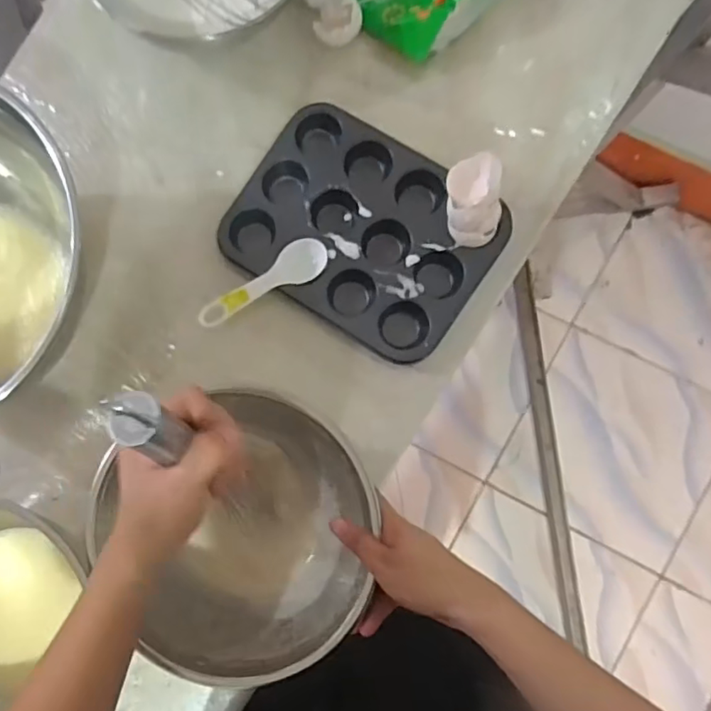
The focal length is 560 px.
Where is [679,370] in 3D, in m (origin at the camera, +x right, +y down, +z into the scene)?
(0.659, 0.047, 1.366)

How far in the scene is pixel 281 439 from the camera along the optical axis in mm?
530

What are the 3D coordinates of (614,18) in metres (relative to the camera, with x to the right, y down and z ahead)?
(0.243, -0.328, 0.664)

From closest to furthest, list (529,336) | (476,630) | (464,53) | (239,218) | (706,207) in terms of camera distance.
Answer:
(476,630)
(239,218)
(464,53)
(529,336)
(706,207)

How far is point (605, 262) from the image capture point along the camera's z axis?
139.2 cm

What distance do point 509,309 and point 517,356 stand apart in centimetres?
10.5

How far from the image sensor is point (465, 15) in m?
0.652

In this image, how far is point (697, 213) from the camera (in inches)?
56.05

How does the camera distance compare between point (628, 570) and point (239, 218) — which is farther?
point (628, 570)

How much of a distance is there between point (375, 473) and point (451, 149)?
13.44 inches

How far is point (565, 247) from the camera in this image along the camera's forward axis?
1.348 meters

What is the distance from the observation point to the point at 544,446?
48.86 inches

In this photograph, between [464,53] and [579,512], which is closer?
[464,53]

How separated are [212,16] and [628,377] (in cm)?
110.5

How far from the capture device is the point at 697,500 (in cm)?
132.5

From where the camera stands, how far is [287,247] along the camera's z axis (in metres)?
0.573

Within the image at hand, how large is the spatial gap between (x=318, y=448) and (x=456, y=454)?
2.683ft

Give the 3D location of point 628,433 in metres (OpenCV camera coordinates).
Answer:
(0.558, 0.178, 1.336)

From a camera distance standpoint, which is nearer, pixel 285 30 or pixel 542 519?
pixel 285 30

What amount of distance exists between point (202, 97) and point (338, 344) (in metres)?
0.314

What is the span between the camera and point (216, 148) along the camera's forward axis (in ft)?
2.046

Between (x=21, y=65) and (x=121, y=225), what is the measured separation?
0.227 metres

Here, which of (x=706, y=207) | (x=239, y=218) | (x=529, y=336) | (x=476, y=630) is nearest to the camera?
(x=476, y=630)
